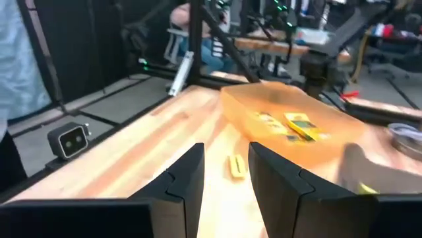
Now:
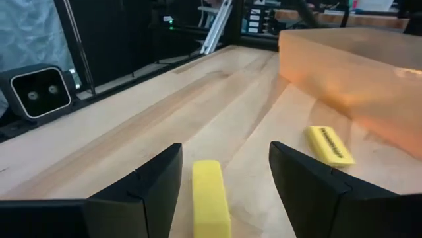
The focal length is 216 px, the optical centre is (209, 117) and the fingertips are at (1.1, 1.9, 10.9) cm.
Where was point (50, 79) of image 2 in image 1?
[77, 133]
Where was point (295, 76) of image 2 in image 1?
[231, 117]
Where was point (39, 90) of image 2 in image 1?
[71, 140]
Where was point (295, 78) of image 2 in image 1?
[231, 119]
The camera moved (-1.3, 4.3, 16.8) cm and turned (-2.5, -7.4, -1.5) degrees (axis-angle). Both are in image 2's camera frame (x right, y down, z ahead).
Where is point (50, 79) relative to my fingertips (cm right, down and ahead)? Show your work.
In image 1: (77, 133)
Lens distortion: small
With the camera's turn undone = (77, 133) rotated by (2.5, 7.4, 1.5) degrees = (113, 120)
Disparity in x = 113 - 50 = 63 px
Pixels from centre = 113 - 209 = -96 px
Depth = (focal length · move right - pixels from centre · move ahead) / disparity = (216 · (-1.3) - (-96) · 16.8) / 63 = (-280.8 - (-1612.8)) / 63 = 1332 / 63 = 21.1 cm
Right of the camera ≈ -15.8 cm
Down from the camera ≈ -3.7 cm
Offset = (right, down, depth) - fingertips = (-15.8, -3.7, 21.1) - (1.1, 1.9, 10.9) = (-16.9, -5.6, 10.2) cm
Between the fingers? no
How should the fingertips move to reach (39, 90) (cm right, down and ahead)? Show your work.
In image 1: (71, 140)
Lens distortion: small
With the camera's turn undone = (71, 140) rotated by (2.5, 7.4, 1.5) degrees = (107, 126)
Disparity in x = 107 - 39 = 68 px
Pixels from centre = 107 - 209 = -102 px
Depth = (focal length · move right - pixels from centre · move ahead) / disparity = (216 · (-1.3) - (-102) · 16.8) / 68 = (-280.8 - (-1713.6)) / 68 = 1432.8 / 68 = 21.1 cm
Right of the camera ≈ -16.9 cm
Down from the camera ≈ -2.6 cm
Offset = (right, down, depth) - fingertips = (-16.9, -2.6, 21.1) - (1.1, 1.9, 10.9) = (-18.0, -4.5, 10.2) cm
Between the fingers? no
